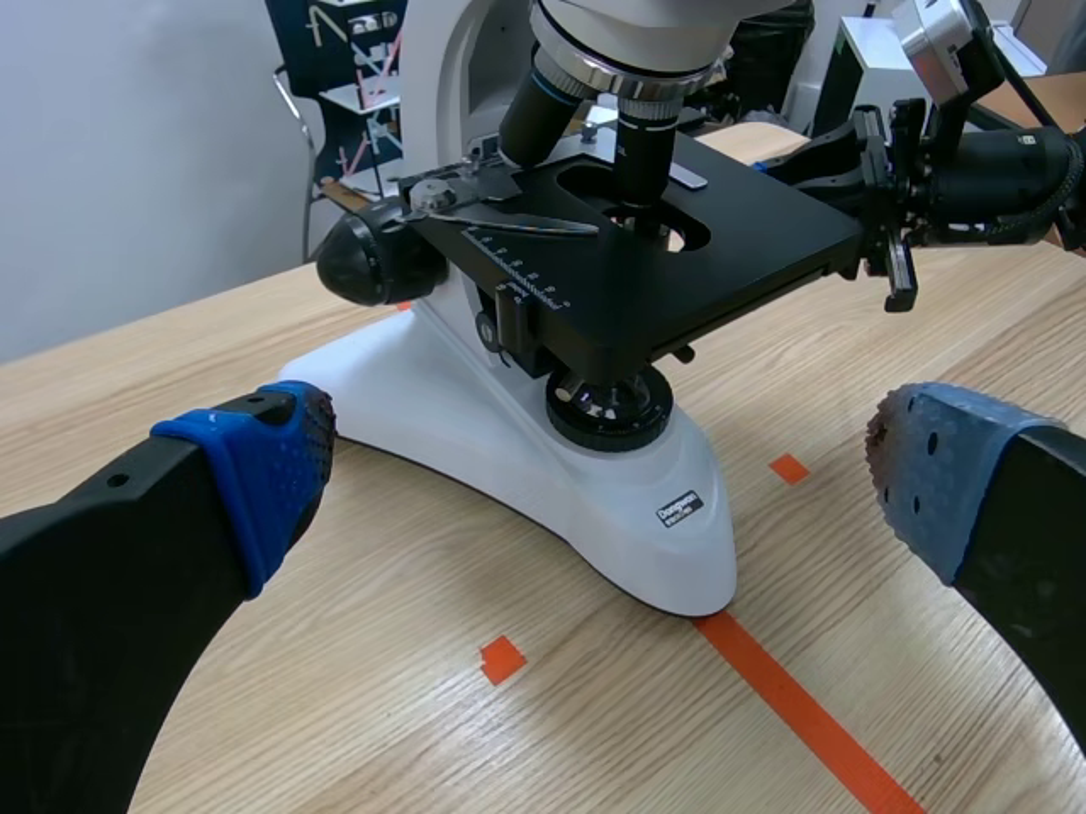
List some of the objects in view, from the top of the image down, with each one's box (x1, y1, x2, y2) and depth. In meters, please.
1. white microscope: [283, 0, 923, 616]; 0.251 m
2. orange tape strip: [769, 454, 809, 485]; 0.416 m
3. orange tape strip: [694, 612, 923, 814]; 0.307 m
4. orange tape strip: [480, 636, 526, 685]; 0.325 m

